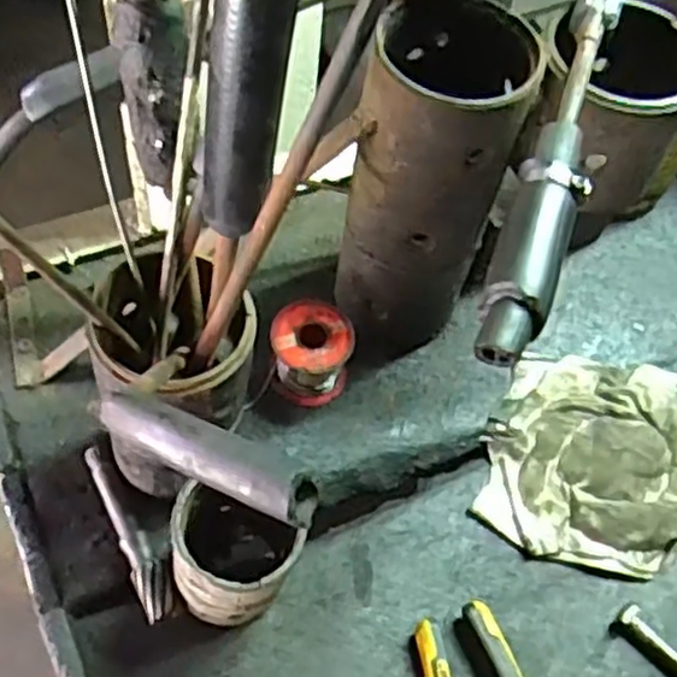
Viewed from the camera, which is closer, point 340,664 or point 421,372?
point 340,664

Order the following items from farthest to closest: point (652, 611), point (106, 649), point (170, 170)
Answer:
point (652, 611) > point (106, 649) > point (170, 170)

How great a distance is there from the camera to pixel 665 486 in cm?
55.6

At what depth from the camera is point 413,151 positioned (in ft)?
1.431

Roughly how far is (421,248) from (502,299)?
165 millimetres

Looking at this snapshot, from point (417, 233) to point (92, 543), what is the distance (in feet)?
0.910

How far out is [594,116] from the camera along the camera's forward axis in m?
0.422

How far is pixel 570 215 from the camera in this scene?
14.51 inches

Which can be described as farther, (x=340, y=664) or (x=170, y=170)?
(x=340, y=664)

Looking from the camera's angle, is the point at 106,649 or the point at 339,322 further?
the point at 339,322

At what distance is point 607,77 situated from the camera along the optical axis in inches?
20.14

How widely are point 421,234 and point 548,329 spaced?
17.9 cm

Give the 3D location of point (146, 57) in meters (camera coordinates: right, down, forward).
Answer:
(-0.078, -0.114, 0.332)

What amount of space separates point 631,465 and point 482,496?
0.326 feet

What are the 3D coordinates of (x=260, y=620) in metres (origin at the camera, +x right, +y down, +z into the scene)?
(-0.047, 0.172, 0.496)

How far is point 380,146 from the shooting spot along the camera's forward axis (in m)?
0.450

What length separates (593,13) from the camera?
42.7 cm

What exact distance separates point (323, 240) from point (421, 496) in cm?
22.3

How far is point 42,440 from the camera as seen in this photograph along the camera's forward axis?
53.3 cm

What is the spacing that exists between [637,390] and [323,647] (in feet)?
0.931

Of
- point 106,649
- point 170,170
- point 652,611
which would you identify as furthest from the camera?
point 652,611

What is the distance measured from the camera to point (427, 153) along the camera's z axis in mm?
432

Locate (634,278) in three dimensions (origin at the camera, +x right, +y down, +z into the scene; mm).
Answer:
(235, -47, 660)
